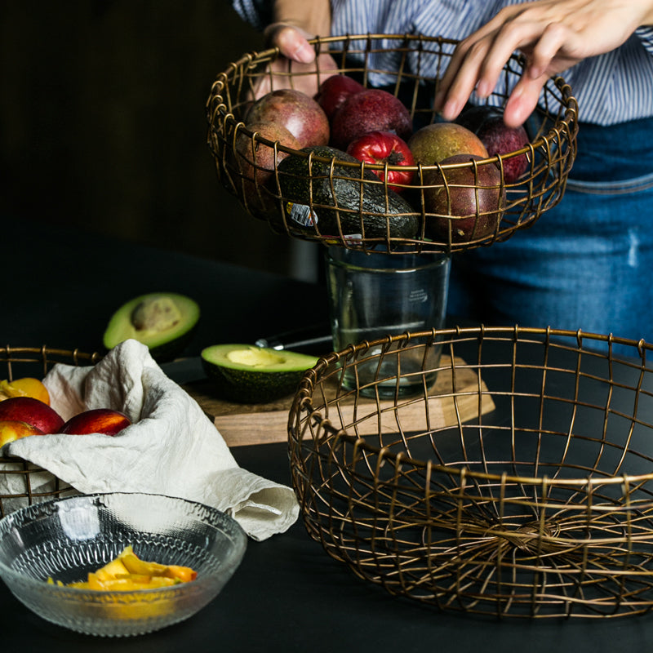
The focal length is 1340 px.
how much farther is the point at column 649, row 172 compared to the peach seen at column 96, row 422
(in centimeters) Digits only.
Answer: 52.2
how much farther is the point at column 207, row 400 compared to the point at column 167, row 466
(in centimeters) Digits only.
Answer: 17.5
How far is it from the peach seen at column 96, row 422 over to the avocado half seen at column 254, row 371 (centimeters)? Digits only.
Answer: 18.7
